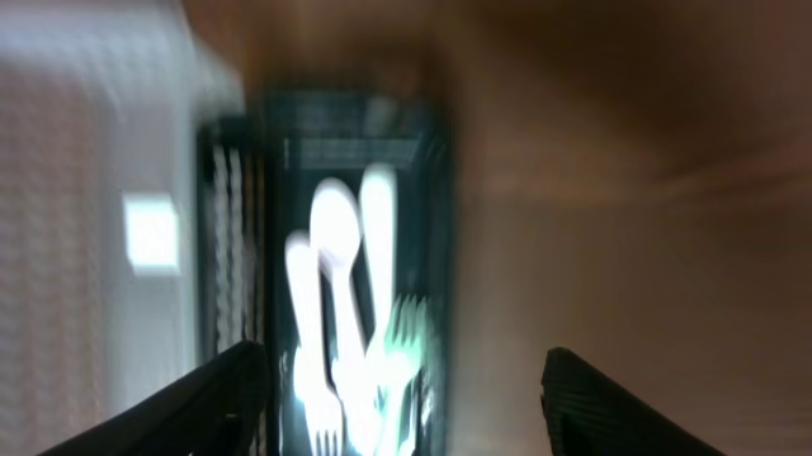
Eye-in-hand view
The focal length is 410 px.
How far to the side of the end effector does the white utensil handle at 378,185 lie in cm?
Should be 1.7 cm left.
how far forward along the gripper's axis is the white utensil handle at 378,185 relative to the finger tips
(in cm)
Close to 19.0 cm.
